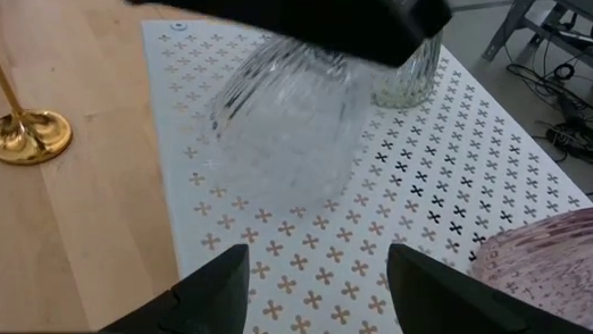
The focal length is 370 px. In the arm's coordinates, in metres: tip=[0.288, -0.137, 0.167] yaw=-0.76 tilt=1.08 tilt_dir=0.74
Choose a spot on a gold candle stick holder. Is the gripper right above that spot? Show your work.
Gold candle stick holder: pixel (31, 134)
Where the gripper would land: (293, 315)
Error right in the picture ≈ -0.218 m
Error up in the picture ≈ 0.199 m
Picture right, in the arm's axes = (cos(yaw), sin(yaw)) = (cos(-0.76), sin(-0.76)) = (0.725, -0.689)
Picture up, in the arm's axes = (-sin(yaw), cos(yaw)) = (0.689, 0.725)
Move = error right × picture right + error up × picture up = -0.218 × (0.725, -0.689) + 0.199 × (0.689, 0.725) = (-0.021, 0.294) m
New position = tip + move = (0.288, -0.137) + (-0.021, 0.294) = (0.267, 0.157) m
Length of the move = √((-0.021)² + 0.294²) = 0.295 m
Lined up (within 0.02 m)? 0.295 ≥ 0.02, so no
